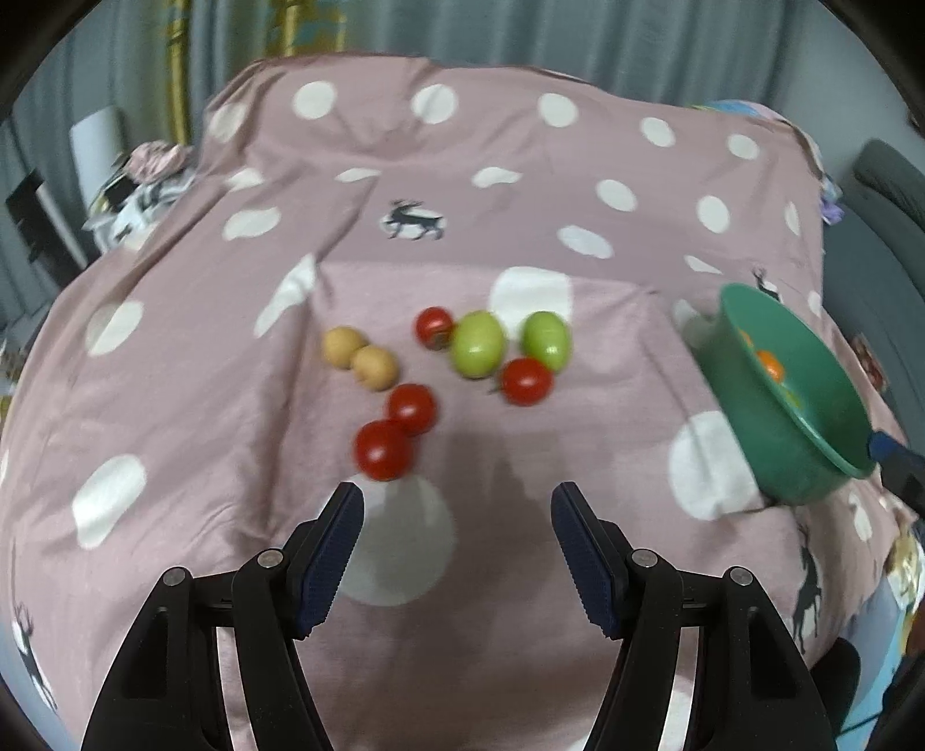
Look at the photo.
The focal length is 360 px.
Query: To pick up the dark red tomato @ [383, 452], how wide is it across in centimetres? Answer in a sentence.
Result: Measured across, the dark red tomato @ [383, 452] comes to 2.9 cm.
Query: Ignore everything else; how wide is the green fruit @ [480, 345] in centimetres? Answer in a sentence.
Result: A gripper closing on the green fruit @ [480, 345] needs an opening of about 3.5 cm.
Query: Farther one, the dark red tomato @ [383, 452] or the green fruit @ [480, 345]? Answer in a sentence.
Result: Of the dark red tomato @ [383, 452] and the green fruit @ [480, 345], the camera is farther from the green fruit.
